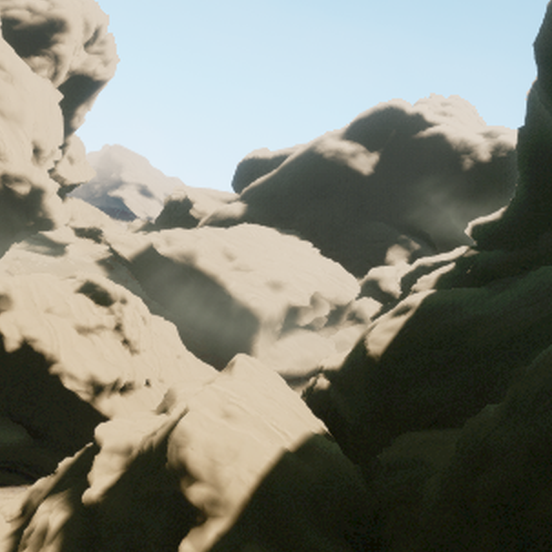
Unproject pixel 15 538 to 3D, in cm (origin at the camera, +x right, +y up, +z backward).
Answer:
(-1272, -1280, -2715)

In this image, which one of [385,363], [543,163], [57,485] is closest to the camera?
[57,485]

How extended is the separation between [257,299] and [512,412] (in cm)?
5457

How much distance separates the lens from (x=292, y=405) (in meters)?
31.4

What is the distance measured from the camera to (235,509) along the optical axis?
23.1 m

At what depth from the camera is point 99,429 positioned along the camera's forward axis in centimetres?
3050

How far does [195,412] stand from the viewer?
1039 inches

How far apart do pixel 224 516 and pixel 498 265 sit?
2780 centimetres

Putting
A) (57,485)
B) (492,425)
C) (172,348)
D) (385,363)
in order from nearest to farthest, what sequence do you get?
(492,425) → (57,485) → (385,363) → (172,348)

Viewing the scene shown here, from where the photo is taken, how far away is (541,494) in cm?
1432

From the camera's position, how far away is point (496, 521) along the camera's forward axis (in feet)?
55.4

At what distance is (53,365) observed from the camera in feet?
124

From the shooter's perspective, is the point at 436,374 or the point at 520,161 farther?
the point at 520,161

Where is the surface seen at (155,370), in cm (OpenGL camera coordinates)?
(-967, -760, -4553)

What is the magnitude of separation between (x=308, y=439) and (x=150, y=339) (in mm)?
22810

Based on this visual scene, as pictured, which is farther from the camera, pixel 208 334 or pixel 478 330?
pixel 208 334

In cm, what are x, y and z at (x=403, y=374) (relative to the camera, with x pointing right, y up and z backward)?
(703, -559, -3330)

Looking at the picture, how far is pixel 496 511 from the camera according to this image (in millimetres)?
16517

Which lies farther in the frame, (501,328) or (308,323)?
(308,323)

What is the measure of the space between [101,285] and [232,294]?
3093cm

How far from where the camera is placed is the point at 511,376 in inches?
1118

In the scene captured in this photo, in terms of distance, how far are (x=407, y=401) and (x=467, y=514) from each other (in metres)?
12.7

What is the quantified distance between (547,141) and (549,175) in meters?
2.48
